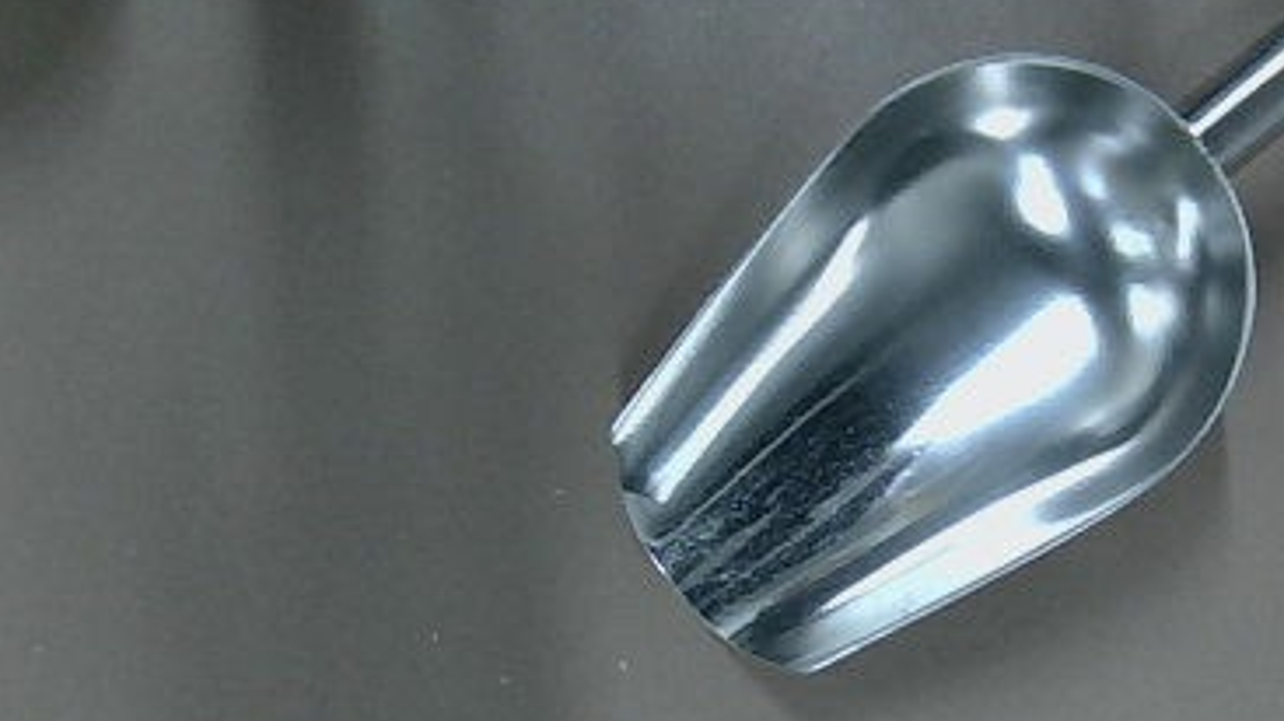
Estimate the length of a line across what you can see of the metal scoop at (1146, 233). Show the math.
True size: about 7.9 cm
Endpoints: (967, 64), (1247, 328)
Size in the image = sqrt((1247 - 967)^2 + (328 - 64)^2) = 385 px
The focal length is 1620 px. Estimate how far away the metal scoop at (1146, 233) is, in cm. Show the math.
Depth = focal length * true size / size in the image = 1620 * 7.9 / 385 = 33.2 cm
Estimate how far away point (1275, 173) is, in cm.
37.1
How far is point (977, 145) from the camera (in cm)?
33.7
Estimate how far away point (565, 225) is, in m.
0.370
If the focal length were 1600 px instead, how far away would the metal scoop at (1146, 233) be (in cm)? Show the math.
Depth = focal length * true size / size in the image = 1600 * 7.9 / 385 = 32.8 cm
